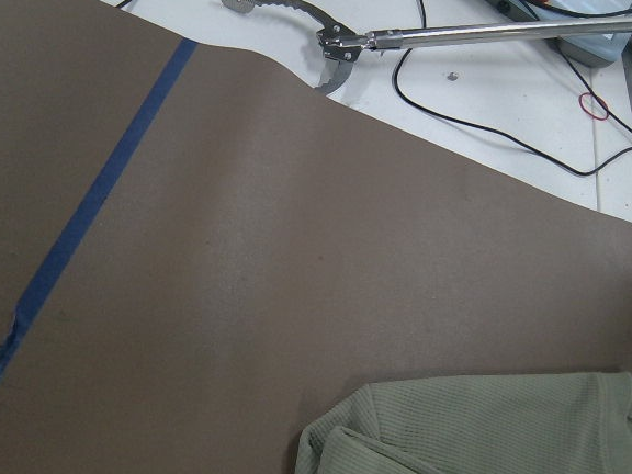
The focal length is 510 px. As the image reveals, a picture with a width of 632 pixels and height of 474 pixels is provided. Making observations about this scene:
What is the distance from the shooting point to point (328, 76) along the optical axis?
49.4cm

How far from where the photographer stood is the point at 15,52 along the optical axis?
0.918ft

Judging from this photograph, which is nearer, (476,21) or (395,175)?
(395,175)

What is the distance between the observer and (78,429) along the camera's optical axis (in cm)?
20.4

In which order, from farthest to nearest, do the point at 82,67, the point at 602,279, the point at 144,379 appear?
1. the point at 602,279
2. the point at 82,67
3. the point at 144,379

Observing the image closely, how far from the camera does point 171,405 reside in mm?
219

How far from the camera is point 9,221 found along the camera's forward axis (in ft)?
0.77

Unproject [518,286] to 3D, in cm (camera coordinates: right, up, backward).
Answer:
(12.2, -3.0, -31.1)

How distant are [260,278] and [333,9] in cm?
39.7

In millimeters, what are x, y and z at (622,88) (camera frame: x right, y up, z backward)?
(388, 188, -651)

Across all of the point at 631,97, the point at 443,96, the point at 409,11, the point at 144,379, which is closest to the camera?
the point at 144,379

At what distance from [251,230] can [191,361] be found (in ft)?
0.25

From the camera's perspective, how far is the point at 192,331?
0.24 meters

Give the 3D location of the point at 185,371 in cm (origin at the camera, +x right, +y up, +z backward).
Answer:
(-5.8, -6.0, -22.8)

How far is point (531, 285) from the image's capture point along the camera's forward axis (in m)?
0.31

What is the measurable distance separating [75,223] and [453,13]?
0.54 metres

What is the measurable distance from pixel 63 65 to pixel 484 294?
0.27 metres

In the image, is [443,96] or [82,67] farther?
[443,96]

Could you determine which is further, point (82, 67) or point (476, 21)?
point (476, 21)

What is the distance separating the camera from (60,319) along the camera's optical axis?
223mm

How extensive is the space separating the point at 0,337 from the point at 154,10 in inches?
13.99

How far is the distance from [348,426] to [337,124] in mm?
184

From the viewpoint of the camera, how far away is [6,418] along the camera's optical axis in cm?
19.9
